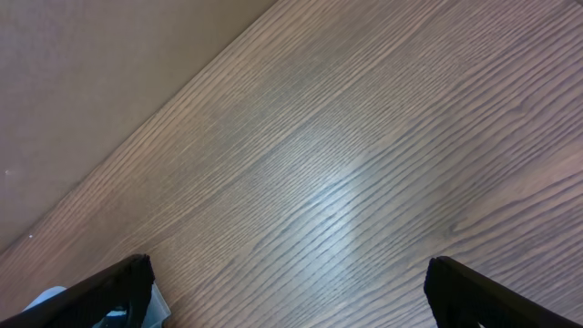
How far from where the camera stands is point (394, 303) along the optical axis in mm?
340

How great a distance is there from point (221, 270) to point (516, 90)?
0.423m

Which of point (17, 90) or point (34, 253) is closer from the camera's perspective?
point (17, 90)

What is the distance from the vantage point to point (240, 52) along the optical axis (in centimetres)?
43.4

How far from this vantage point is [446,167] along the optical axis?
341 millimetres

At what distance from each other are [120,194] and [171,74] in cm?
20.6

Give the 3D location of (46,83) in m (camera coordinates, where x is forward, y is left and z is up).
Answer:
(0.336, 0.279, 0.091)

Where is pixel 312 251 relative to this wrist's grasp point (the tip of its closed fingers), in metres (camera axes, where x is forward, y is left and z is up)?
(0.278, -0.031, -0.077)

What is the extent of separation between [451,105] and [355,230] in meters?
0.187

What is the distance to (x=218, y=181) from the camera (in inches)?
16.54

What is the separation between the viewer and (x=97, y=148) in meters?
0.456

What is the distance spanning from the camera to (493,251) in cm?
31.9

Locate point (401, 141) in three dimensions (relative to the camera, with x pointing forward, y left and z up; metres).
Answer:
(0.358, -0.136, 0.026)

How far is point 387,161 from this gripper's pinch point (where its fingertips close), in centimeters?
29.4

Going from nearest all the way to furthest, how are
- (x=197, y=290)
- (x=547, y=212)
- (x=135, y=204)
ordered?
(x=547, y=212) → (x=197, y=290) → (x=135, y=204)

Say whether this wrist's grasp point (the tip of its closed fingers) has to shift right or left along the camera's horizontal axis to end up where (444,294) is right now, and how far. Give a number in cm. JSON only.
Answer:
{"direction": "right", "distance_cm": 4.5}

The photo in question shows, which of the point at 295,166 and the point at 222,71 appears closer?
the point at 295,166

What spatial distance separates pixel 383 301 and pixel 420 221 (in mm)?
102

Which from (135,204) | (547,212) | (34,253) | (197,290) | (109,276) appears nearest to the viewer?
(109,276)

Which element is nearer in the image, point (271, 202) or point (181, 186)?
point (271, 202)

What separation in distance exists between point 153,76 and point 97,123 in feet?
0.350

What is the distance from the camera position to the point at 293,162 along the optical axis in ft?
1.288

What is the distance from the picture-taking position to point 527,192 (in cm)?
31.6

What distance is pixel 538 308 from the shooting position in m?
0.061

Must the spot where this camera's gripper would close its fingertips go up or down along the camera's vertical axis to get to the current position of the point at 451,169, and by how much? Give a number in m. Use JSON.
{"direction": "up", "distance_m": 0.027}

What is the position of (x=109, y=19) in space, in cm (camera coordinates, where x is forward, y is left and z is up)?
(31.9, 19.5, 15.6)

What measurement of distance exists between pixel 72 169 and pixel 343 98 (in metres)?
0.429
